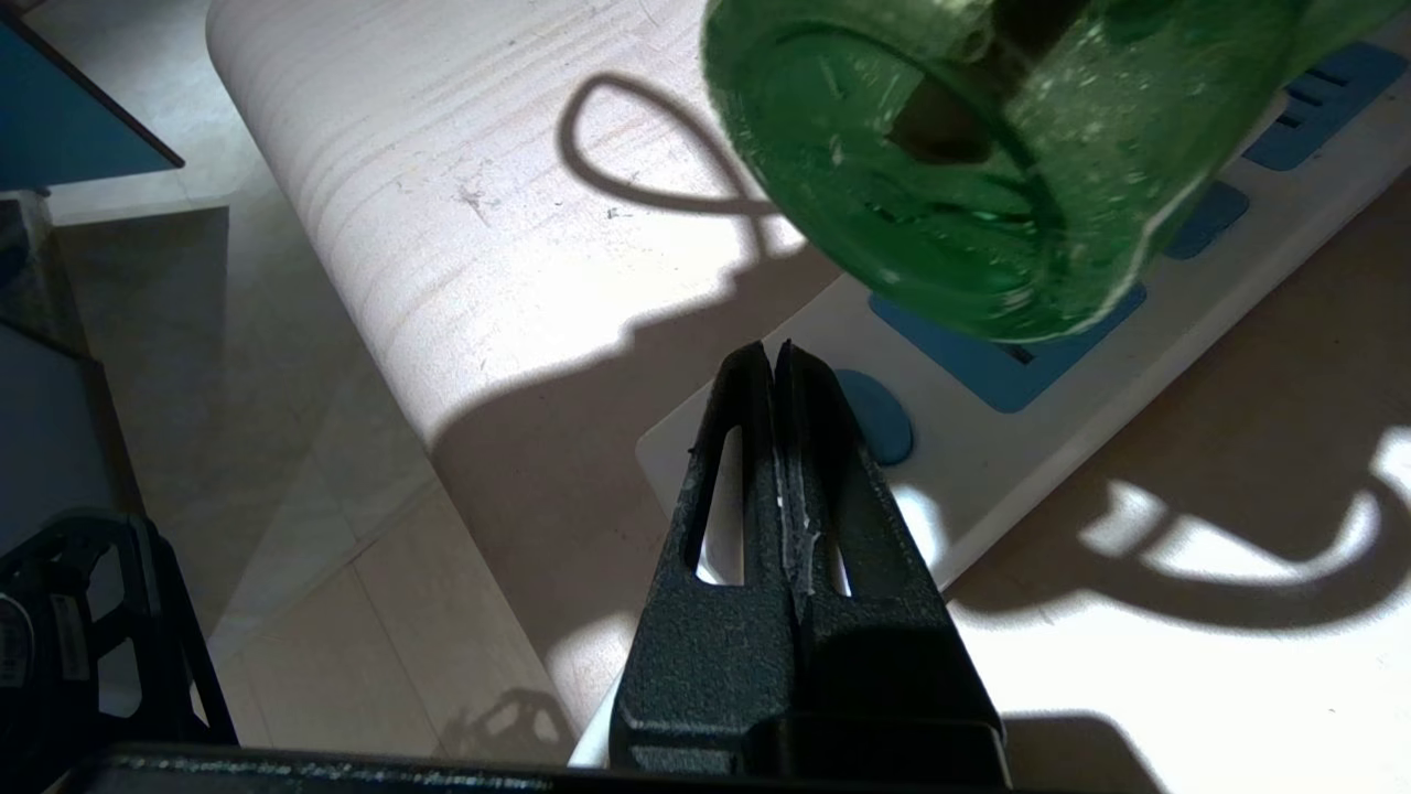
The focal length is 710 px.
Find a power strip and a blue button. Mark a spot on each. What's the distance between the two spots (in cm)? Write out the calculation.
Power strip: pixel (993, 442), depth ≈ 12.7 cm
Blue button: pixel (878, 414), depth ≈ 13.1 cm
Offset across the image ≈ 2.0 cm
Depth offset = 13.1 − 12.7 = 0.4 cm
Straight-line distance = √(offset across the image² + depth offset²) = √(2.0² + 0.4²) = 2.0 cm
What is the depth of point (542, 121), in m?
0.227
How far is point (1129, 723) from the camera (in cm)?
13.5
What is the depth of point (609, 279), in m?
0.198
